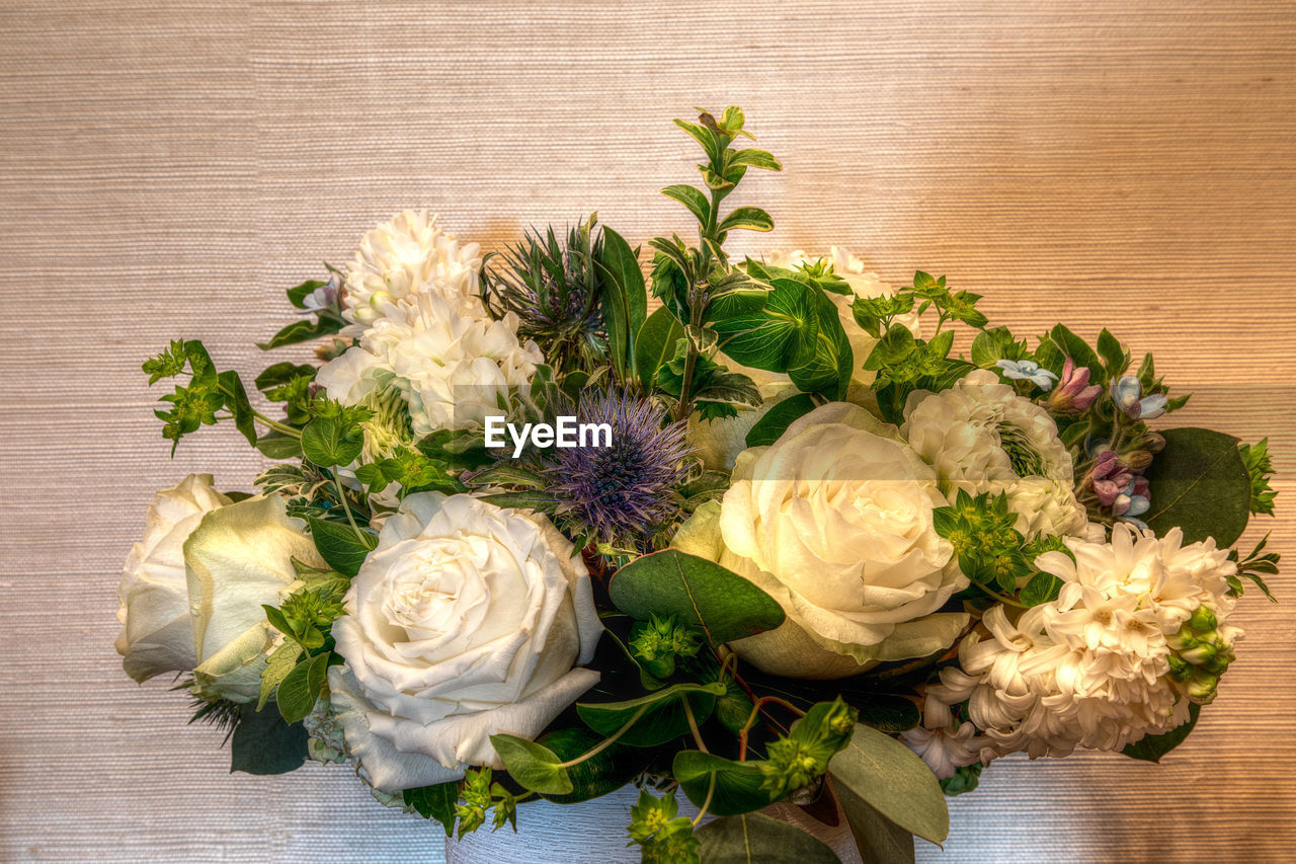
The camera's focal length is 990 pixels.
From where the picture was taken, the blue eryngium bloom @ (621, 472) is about 32 centimeters away.
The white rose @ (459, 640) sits 29 centimeters from the camera.
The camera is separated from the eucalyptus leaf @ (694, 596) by 29 centimeters.
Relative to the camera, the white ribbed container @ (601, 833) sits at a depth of 34 centimeters.
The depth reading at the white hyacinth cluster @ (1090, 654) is 30 centimeters.
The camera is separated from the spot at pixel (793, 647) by 31 centimeters.
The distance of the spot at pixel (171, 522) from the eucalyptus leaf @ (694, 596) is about 19 centimeters.
